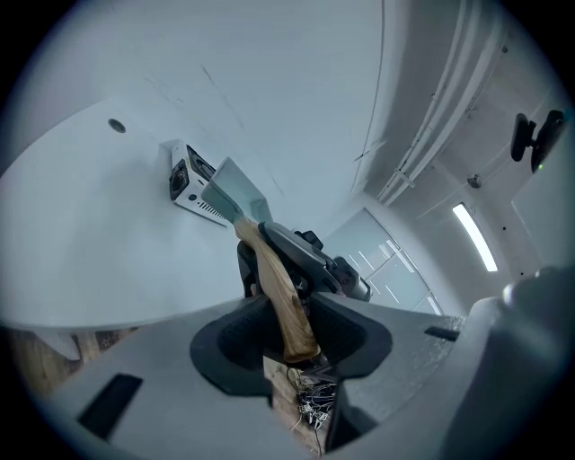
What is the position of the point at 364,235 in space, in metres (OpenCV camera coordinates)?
(1.520, 0.138, 2.535)

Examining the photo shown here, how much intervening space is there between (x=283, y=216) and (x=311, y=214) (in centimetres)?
61.9

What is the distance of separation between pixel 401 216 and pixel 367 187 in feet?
3.103

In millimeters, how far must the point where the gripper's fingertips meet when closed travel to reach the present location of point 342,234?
2784

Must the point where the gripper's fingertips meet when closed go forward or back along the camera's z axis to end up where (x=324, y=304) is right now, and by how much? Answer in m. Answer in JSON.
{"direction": "back", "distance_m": 0.032}

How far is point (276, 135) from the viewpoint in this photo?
681mm

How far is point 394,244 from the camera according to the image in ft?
7.520

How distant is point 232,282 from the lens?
34.6 centimetres

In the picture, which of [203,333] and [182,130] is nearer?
[203,333]

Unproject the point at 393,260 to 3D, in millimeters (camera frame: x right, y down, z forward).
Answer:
(2038, 629, 2246)

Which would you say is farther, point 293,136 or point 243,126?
point 293,136

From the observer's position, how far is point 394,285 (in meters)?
2.130

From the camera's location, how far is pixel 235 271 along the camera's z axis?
1.304 feet

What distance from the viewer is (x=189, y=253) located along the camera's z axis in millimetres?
269

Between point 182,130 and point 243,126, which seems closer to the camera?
point 182,130

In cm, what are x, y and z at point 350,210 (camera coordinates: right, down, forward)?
(130.5, -38.8, 270.7)

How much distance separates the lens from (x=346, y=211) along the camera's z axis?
2.734 metres

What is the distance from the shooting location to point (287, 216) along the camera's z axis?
5.126 ft

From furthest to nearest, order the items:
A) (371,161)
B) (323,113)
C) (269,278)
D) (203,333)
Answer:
(371,161) → (323,113) → (269,278) → (203,333)

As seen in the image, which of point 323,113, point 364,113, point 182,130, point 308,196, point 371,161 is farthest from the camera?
point 371,161

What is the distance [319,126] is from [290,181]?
0.472 m

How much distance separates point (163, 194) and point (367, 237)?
116.14 inches

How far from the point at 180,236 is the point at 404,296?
332.3cm

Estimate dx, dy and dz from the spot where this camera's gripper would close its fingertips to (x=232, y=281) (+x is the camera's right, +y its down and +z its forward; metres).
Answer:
(-0.166, 0.094, 0.239)

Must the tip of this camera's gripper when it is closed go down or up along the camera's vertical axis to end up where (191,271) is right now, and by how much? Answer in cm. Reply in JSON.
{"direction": "down", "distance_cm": 3.6}

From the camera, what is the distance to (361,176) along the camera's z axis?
1999mm

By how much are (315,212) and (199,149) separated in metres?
1.733
